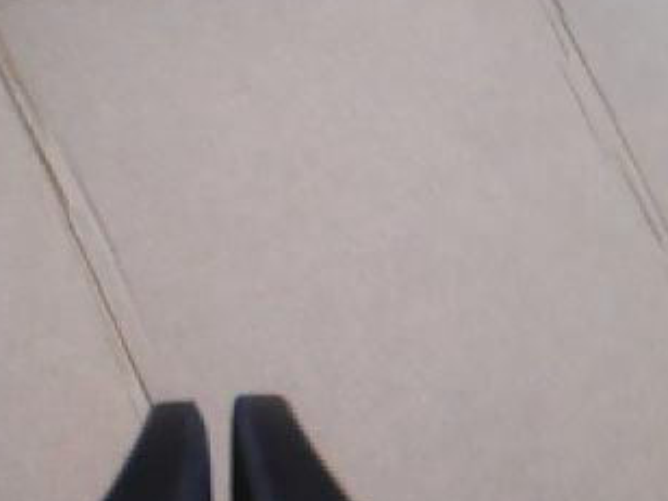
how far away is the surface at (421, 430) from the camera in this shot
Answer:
~0.344 m.
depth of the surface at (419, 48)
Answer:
~0.354 m.
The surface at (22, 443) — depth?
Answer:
~0.313 m.
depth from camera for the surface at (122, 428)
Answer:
~0.321 m.
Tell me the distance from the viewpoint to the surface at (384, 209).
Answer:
~0.347 m.
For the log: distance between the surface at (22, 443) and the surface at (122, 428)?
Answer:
~0.030 m.
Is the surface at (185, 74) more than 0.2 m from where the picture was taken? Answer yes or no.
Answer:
Yes.
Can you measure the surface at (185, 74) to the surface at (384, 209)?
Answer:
~0.077 m.
